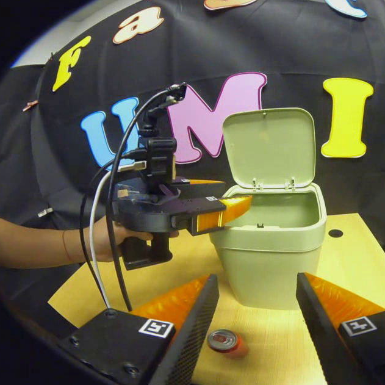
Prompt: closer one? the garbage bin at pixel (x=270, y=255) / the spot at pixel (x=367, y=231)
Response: The garbage bin at pixel (x=270, y=255), I think.

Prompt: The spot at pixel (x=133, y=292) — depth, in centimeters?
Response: 52.2 centimeters or so.

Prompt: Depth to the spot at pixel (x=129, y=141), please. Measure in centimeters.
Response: About 70.3 centimeters.

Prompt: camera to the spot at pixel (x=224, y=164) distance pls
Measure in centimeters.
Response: The camera is 63.4 centimeters from the spot at pixel (x=224, y=164).

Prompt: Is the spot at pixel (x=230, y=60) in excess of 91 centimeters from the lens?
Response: no

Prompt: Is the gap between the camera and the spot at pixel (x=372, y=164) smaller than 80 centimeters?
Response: yes

